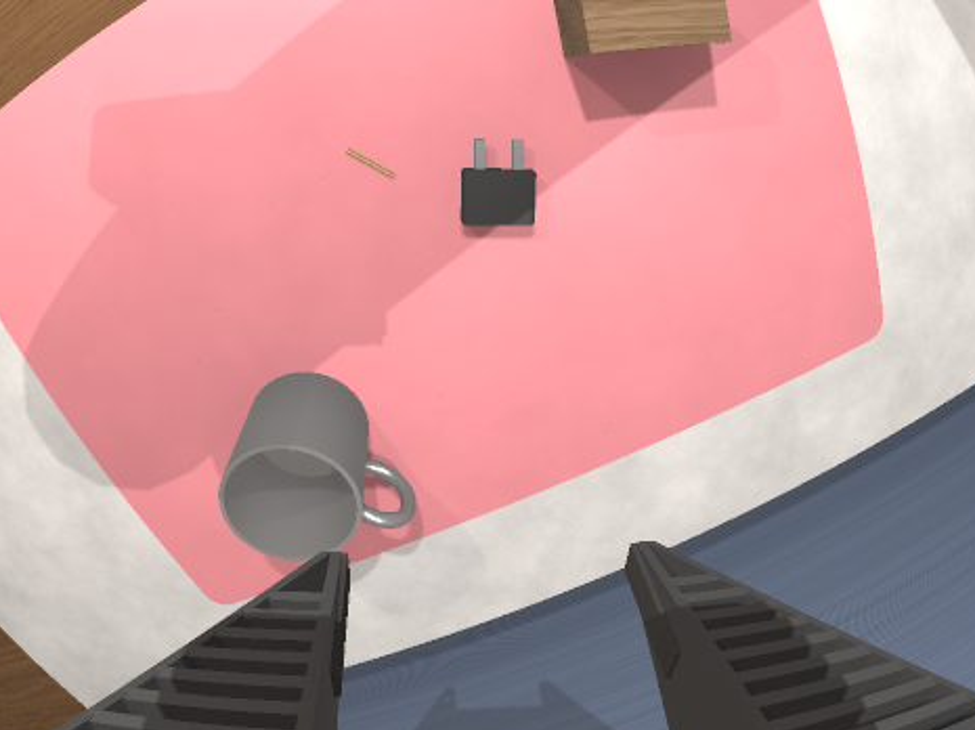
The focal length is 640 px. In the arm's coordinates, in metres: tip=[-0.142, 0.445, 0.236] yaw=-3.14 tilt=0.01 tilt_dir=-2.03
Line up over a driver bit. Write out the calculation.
Driver bit: pixel (370, 162)
Where the gripper would land: (426, 204)
Error right in the picture ≈ -0.033 m
Error up in the picture ≈ 0.026 m
Picture right, in the arm's axes = (cos(yaw), sin(yaw)) = (cos(-3.14), sin(-3.14)) = (-1.000, -0.002)
Picture up, in the arm's axes = (-sin(yaw), cos(yaw)) = (0.002, -1.000)
Move = error right * picture right + error up * picture up = -0.033 * (-1.000, -0.002) + 0.026 * (0.002, -1.000) = (0.033, -0.026) m
New position = tip + move = (-0.142, 0.445) + (0.033, -0.026) = (-0.109, 0.419) m
Distance to move = sqrt(0.033^2 + (-0.026)^2) = 0.042 m
Already lined up (within 0.02 m)? 0.042 >= 0.02, so no
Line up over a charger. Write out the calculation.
Charger: pixel (497, 189)
Where the gripper would land: (426, 204)
Error right in the picture ≈ 0.040 m
Error up in the picture ≈ 0.012 m
Picture right, in the arm's axes = (cos(yaw), sin(yaw)) = (cos(-3.14), sin(-3.14)) = (-1.000, -0.002)
Picture up, in the arm's axes = (-sin(yaw), cos(yaw)) = (0.002, -1.000)
Move = error right * picture right + error up * picture up = 0.040 * (-1.000, -0.002) + 0.012 * (0.002, -1.000) = (-0.040, -0.012) m
New position = tip + move = (-0.142, 0.445) + (-0.040, -0.012) = (-0.182, 0.433) m
Distance to move = sqrt((-0.040)^2 + (-0.012)^2) = 0.042 m
Already lined up (within 0.02 m)? 0.042 >= 0.02, so no
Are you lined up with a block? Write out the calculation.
Block: pixel (638, 24)
Where the gripper would land: (426, 204)
Error right in the picture ≈ 0.102 m
Error up in the picture ≈ 0.109 m
Picture right, in the arm's axes = (cos(yaw), sin(yaw)) = (cos(-3.14), sin(-3.14)) = (-1.000, -0.002)
Picture up, in the arm's axes = (-sin(yaw), cos(yaw)) = (0.002, -1.000)
Move = error right * picture right + error up * picture up = 0.102 * (-1.000, -0.002) + 0.109 * (0.002, -1.000) = (-0.102, -0.109) m
New position = tip + move = (-0.142, 0.445) + (-0.102, -0.109) = (-0.244, 0.336) m
Distance to move = sqrt((-0.102)^2 + (-0.109)^2) = 0.149 m
Lined up (within 0.02 m)? 0.149 >= 0.02, so no
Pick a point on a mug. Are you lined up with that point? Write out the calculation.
Mug: pixel (298, 485)
Where the gripper would land: (426, 204)
Error right in the picture ≈ -0.088 m
Error up in the picture ≈ -0.188 m
Picture right, in the arm's axes = (cos(yaw), sin(yaw)) = (cos(-3.14), sin(-3.14)) = (-1.000, -0.002)
Picture up, in the arm's axes = (-sin(yaw), cos(yaw)) = (0.002, -1.000)
Move = error right * picture right + error up * picture up = -0.088 * (-1.000, -0.002) + (-0.188) * (0.002, -1.000) = (0.088, 0.188) m
New position = tip + move = (-0.142, 0.445) + (0.088, 0.188) = (-0.054, 0.633) m
Distance to move = sqrt(0.088^2 + 0.188^2) = 0.208 m
Lined up (within 0.02 m)? 0.208 >= 0.02, so no
